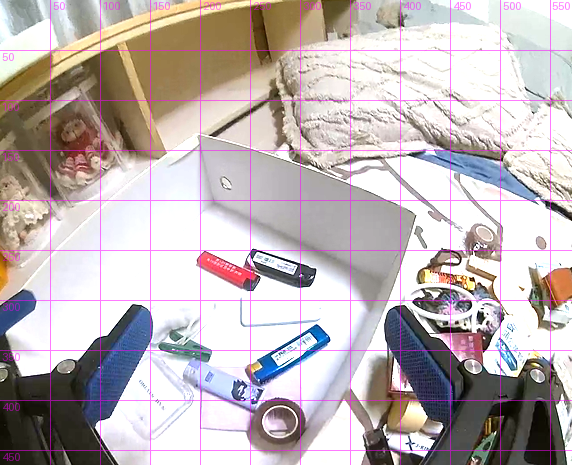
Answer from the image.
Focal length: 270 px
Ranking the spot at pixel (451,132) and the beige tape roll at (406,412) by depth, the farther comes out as the spot at pixel (451,132).
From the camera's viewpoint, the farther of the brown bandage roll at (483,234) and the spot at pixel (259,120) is the spot at pixel (259,120).
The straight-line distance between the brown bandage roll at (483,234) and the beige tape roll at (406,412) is 25.5 centimetres.
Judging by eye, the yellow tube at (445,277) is 29.0 centimetres from the camera.
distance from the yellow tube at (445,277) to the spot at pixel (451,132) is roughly 33.1 centimetres
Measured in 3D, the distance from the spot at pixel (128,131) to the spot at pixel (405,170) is 54.6 centimetres.
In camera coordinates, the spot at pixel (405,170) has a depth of 43.1 centimetres.
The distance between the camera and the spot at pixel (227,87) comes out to 74.8 centimetres.
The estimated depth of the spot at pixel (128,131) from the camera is 48.2 centimetres.
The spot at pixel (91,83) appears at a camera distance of 34.8 centimetres.
